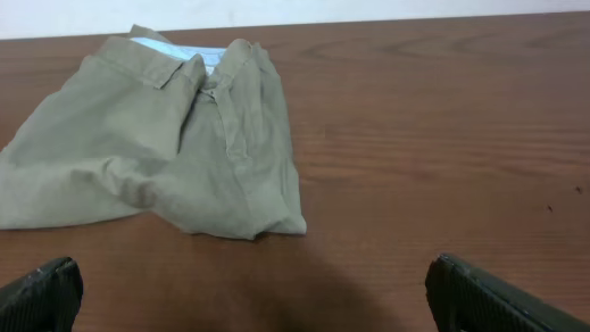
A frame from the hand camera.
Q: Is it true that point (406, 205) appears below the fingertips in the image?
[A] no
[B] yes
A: [A]
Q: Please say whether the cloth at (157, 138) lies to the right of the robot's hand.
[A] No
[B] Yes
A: [A]
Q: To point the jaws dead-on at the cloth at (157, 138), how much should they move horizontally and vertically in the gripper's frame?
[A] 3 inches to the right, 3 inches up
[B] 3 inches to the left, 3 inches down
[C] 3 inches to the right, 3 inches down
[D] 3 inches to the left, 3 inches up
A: [B]
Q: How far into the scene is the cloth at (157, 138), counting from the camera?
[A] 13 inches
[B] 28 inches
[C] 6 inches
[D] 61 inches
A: [A]
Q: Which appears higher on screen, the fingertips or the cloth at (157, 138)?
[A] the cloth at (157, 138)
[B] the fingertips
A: [A]
